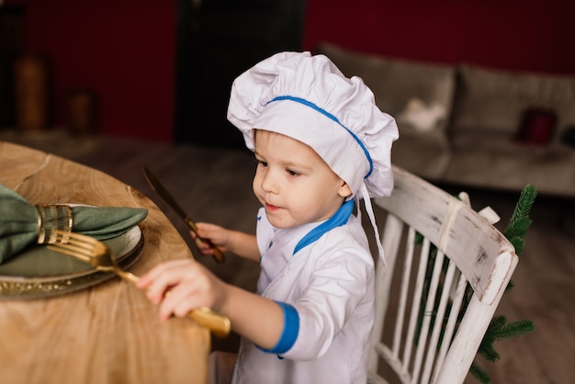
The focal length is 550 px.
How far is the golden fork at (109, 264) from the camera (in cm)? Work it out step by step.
Endpoints: (50, 231), (230, 326)
Actual size ≈ 26.2 cm
Size in the image = √((230 - 50)² + (326 - 231)²) = 204 px
Depth = focal length · actual size / size in the image = 550 · 26.2 / 204 = 70.6 cm
